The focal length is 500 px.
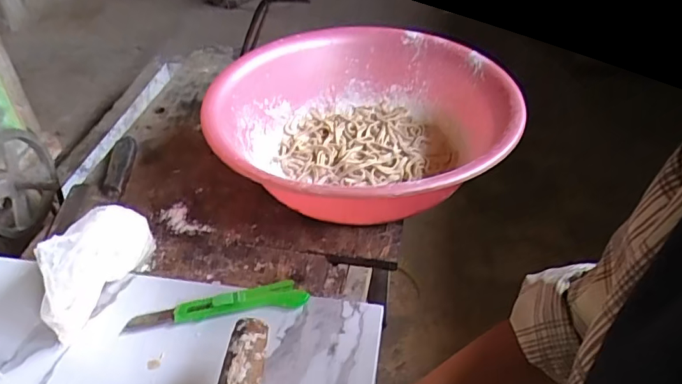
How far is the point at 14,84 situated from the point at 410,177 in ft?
5.493

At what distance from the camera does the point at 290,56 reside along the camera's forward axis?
0.834 m

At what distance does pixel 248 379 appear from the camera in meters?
0.419

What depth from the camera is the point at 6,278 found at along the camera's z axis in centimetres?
57.4

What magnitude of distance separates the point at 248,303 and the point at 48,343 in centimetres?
20.6

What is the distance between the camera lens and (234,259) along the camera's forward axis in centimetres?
60.7

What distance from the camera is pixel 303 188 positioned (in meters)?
0.525

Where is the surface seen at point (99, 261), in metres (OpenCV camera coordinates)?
(-0.264, 0.075, 0.543)

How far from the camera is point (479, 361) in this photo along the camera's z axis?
1.298 ft

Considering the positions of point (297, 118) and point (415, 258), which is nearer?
point (297, 118)

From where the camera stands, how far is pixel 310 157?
2.420ft

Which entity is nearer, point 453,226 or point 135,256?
point 135,256

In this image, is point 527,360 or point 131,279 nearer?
point 527,360

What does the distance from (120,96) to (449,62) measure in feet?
6.185

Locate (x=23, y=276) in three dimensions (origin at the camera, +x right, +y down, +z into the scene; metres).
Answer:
(-0.367, 0.098, 0.575)

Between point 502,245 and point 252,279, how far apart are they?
1.399m

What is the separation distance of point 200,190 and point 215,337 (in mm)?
254

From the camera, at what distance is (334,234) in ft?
2.081

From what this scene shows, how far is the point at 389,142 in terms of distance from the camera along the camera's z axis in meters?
0.753

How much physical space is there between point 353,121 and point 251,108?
164 millimetres

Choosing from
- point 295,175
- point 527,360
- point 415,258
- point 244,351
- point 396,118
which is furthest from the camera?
point 415,258

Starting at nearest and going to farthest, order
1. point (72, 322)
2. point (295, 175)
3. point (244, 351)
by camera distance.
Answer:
point (244, 351) < point (72, 322) < point (295, 175)

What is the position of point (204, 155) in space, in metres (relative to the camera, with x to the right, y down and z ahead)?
(-0.202, -0.053, 0.735)
